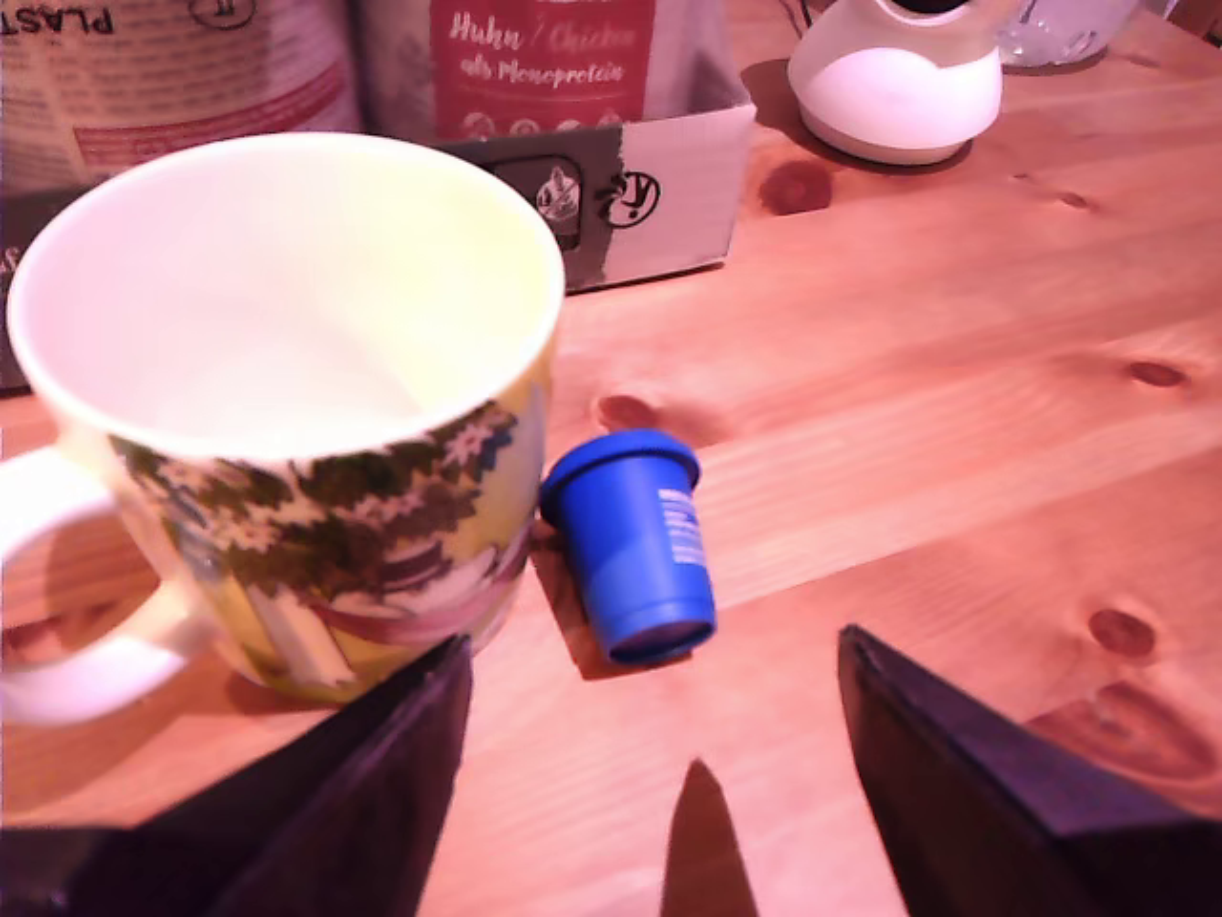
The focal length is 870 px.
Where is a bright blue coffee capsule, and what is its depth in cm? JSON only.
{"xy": [617, 495], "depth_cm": 17.6}
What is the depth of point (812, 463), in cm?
22.8
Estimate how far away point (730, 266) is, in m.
0.285
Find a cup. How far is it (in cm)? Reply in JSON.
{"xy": [287, 335], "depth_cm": 18.3}
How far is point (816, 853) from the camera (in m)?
0.161
